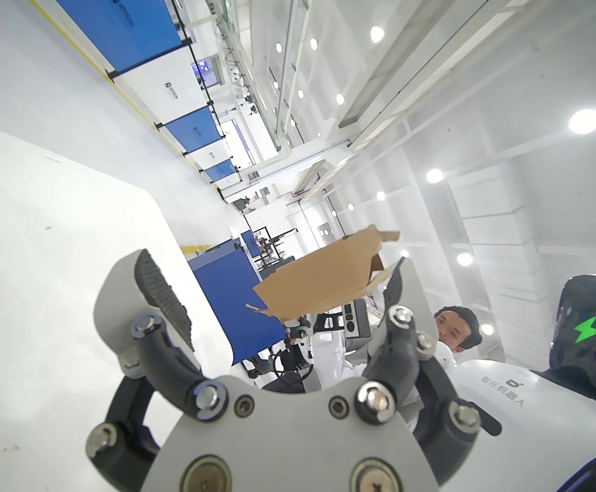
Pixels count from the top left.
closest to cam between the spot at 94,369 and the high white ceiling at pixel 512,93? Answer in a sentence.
In the depth comparison of the spot at 94,369 and the high white ceiling at pixel 512,93, the closer one is the spot at 94,369.
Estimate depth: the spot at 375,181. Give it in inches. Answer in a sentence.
The camera is separated from the spot at 375,181 by 271.7in.
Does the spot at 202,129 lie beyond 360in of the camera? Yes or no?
no
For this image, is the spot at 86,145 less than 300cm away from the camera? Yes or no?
yes
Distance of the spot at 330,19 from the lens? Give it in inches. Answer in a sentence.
Relative to the camera, the spot at 330,19 sits at a depth of 153.3in.
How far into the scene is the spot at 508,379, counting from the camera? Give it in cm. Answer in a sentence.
The range from the camera to the spot at 508,379 is 34.9cm.
